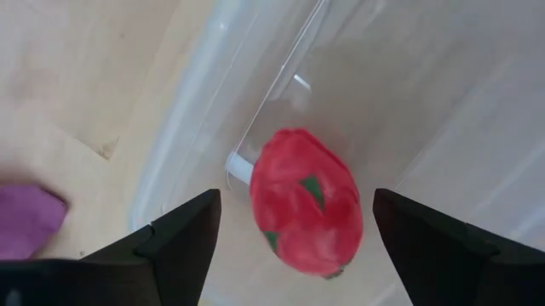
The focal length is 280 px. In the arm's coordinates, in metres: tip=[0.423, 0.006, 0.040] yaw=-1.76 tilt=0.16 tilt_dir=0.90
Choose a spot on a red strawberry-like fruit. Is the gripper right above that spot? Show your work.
Red strawberry-like fruit: at (306, 204)
Spot straight below the gripper: (300, 203)
Error right in the image ≈ 0.003 m
Error up in the image ≈ 0.003 m
Image right, in the arm's axes = (cos(yaw), sin(yaw)) = (cos(-1.76), sin(-1.76)) = (-0.188, -0.982)
Image up, in the arm's axes = (-sin(yaw), cos(yaw)) = (0.982, -0.188)
Move = error right · image right + error up · image up = 0.003 · (-0.188, -0.982) + 0.003 · (0.982, -0.188) = (0.002, -0.004) m
Target = tip + move = (0.423, 0.006) + (0.002, -0.004) = (0.425, 0.002) m
Distance to move = √(0.002² + (-0.004)²) = 0.004 m
Lined up (within 0.02 m)? 0.004 < 0.02, so yes
